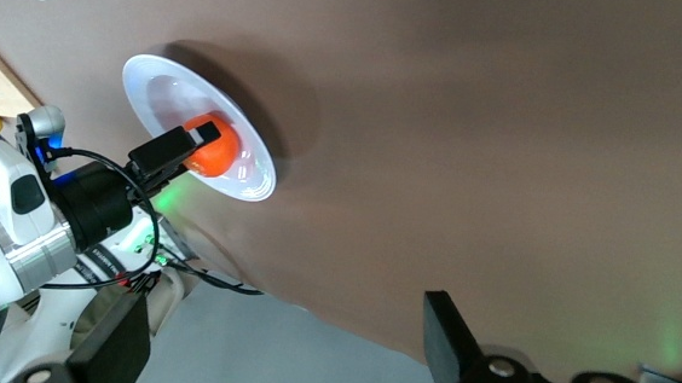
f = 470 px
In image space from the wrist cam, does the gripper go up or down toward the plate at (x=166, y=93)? Up
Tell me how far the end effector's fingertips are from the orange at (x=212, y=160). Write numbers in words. Thirty-seven centimetres
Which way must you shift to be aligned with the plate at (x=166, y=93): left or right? Left
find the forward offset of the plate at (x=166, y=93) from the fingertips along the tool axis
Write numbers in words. Thirty-nine centimetres
